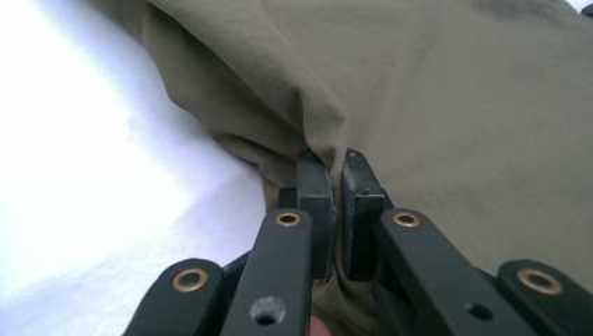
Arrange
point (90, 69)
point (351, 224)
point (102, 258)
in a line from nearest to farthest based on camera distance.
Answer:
point (351, 224)
point (102, 258)
point (90, 69)

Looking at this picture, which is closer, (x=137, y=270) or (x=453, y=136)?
(x=137, y=270)

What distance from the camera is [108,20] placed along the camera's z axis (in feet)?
0.529

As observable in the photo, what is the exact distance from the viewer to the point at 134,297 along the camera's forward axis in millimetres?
106

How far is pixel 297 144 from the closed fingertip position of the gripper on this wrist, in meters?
0.016

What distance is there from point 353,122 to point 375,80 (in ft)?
0.125

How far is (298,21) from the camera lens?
18.6cm

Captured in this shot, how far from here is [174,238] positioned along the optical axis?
0.118 metres

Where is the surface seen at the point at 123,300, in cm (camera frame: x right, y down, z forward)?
(-6.0, 4.6, 10.5)

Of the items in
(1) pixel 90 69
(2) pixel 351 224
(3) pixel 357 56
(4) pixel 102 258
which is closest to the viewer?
(2) pixel 351 224

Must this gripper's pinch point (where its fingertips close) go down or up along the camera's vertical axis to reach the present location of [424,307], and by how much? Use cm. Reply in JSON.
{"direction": "down", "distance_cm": 2.2}

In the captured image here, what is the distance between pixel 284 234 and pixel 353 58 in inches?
5.56

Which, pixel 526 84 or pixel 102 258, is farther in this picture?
pixel 526 84

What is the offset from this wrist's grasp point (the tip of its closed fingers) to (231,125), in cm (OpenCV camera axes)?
(-3.5, -1.9, 0.7)

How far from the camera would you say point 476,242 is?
15.2 cm

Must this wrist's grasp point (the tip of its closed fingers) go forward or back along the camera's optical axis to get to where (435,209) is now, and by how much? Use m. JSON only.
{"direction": "forward", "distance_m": 0.040}

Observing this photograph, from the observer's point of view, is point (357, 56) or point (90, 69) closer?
point (90, 69)

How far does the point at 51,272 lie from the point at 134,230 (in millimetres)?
29

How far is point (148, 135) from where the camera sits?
0.136m

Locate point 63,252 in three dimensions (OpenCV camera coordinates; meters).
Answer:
(-0.083, 0.030, 0.108)

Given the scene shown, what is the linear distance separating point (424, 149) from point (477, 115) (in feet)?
0.179

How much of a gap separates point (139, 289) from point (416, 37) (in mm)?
213

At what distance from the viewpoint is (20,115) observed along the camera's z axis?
5.03 inches

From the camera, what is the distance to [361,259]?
0.272ft

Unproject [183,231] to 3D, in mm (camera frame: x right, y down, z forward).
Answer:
(-44, 25, 120)

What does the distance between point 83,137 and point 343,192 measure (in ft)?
0.375

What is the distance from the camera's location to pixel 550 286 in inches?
2.21
